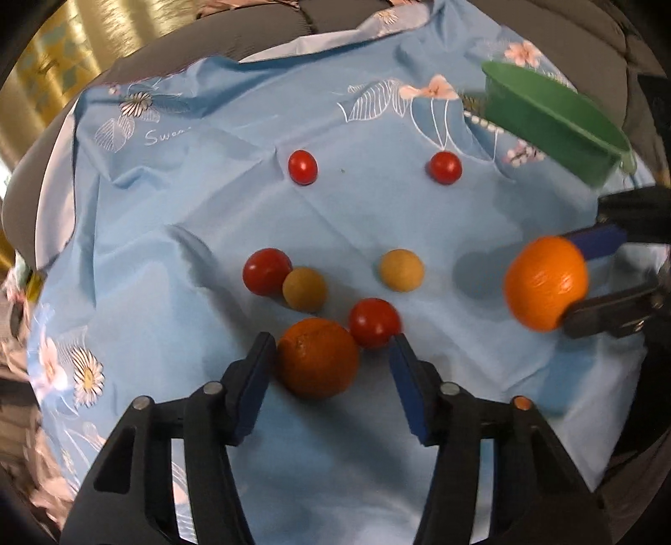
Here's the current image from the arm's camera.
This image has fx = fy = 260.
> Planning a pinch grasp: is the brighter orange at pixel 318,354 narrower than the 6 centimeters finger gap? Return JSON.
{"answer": true}
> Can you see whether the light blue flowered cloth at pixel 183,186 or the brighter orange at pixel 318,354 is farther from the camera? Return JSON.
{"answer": "light blue flowered cloth"}
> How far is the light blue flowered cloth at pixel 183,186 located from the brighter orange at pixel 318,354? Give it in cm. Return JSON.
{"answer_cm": 19.7}
